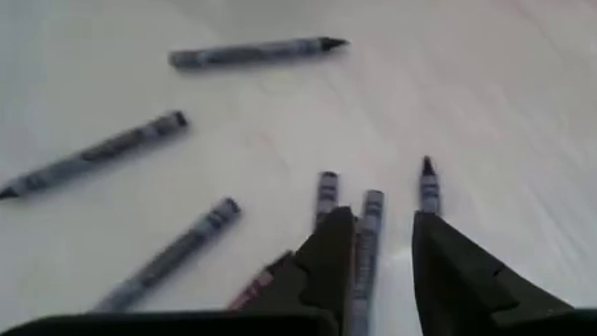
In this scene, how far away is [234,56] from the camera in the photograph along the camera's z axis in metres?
0.234

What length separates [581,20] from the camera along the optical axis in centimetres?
22.4

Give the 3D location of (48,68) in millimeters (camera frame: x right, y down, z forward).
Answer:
(-134, -54, 246)

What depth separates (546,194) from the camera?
18.1 centimetres

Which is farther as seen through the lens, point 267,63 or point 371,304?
point 267,63

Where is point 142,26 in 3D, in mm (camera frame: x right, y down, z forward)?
(-89, -81, 256)

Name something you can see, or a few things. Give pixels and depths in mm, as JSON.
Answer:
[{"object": "gray crayon", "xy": [378, 230], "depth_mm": 184}]

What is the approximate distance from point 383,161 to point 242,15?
0.405 ft

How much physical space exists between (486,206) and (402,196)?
0.122ft

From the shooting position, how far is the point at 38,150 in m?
0.223

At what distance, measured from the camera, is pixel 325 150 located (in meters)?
0.204

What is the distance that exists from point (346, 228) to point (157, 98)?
167 millimetres

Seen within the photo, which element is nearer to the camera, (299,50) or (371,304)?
(371,304)

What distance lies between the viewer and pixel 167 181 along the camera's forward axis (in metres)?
0.208

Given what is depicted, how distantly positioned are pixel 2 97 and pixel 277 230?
167mm

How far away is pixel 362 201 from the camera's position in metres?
0.190

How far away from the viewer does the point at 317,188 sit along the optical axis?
0.195m
